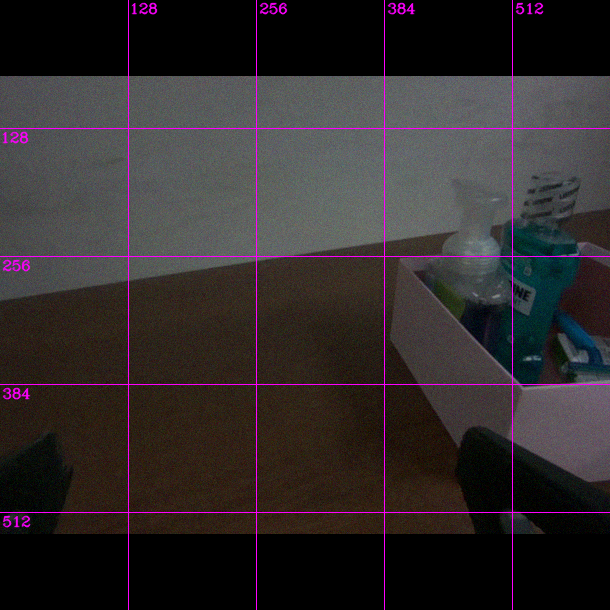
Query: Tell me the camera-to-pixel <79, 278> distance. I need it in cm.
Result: ~56.2 centimetres.
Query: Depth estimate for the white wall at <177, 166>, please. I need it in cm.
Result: ~54.2 centimetres.
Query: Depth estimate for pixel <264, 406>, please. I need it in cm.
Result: ~35.9 centimetres.
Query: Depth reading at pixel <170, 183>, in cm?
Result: ~54.8 centimetres.
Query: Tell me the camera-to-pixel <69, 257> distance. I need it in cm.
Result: ~54.5 centimetres.
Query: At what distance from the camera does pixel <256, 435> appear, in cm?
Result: ~33.0 centimetres.
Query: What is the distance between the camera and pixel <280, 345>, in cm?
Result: ~44.0 centimetres.
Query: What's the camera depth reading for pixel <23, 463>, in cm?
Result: ~7.4 centimetres.
